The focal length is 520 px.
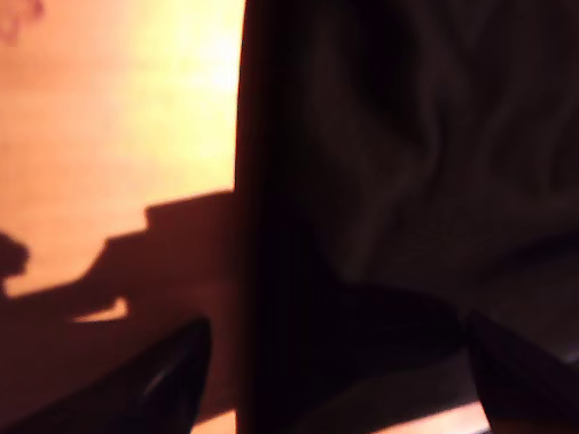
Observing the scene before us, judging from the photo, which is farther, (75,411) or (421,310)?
(421,310)

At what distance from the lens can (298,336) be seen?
0.445 ft

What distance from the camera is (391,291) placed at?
0.144m

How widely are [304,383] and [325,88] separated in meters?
0.079

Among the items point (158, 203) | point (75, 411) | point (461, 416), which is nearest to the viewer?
point (75, 411)

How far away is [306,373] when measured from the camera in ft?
0.463

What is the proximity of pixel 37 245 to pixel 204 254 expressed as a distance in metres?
0.036

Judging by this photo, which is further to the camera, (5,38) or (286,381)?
(286,381)

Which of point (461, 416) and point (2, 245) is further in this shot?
point (461, 416)

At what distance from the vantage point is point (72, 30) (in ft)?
0.344

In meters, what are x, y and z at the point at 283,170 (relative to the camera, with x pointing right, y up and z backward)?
(-0.001, 0.011, -0.121)

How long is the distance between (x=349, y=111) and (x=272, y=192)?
0.026 meters

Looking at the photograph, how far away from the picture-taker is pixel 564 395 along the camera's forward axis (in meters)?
0.085

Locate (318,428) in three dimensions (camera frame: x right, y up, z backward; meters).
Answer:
(0.009, -0.063, -0.154)

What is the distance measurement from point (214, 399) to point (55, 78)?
0.302ft

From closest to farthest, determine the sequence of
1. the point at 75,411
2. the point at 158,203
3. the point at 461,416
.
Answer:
the point at 75,411
the point at 158,203
the point at 461,416

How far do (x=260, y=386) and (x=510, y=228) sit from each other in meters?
0.089

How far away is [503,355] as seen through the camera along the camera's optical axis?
0.346 feet

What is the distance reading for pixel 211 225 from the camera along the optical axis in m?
0.129

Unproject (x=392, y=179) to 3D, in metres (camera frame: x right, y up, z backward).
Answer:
(0.026, 0.010, -0.130)

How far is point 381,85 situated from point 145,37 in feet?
0.175

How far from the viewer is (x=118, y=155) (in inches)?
4.56

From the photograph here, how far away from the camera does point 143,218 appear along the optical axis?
0.402 ft
